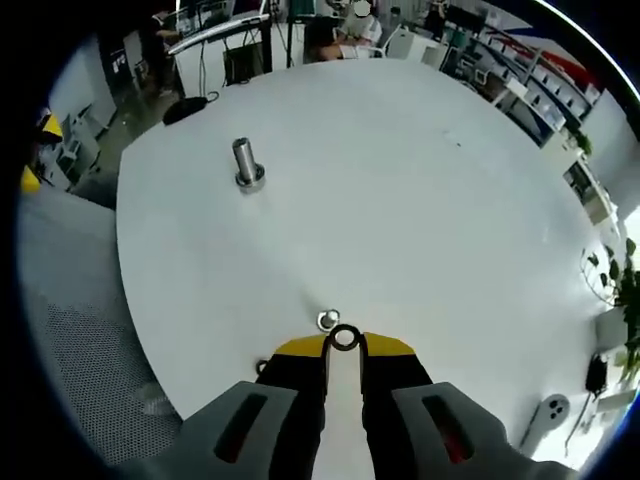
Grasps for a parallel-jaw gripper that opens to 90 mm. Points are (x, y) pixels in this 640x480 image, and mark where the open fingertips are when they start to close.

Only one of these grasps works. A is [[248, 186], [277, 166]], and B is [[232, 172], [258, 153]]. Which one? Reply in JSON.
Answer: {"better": "B", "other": "misses"}

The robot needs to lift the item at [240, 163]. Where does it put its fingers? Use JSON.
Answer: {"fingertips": [[223, 160], [271, 165]]}

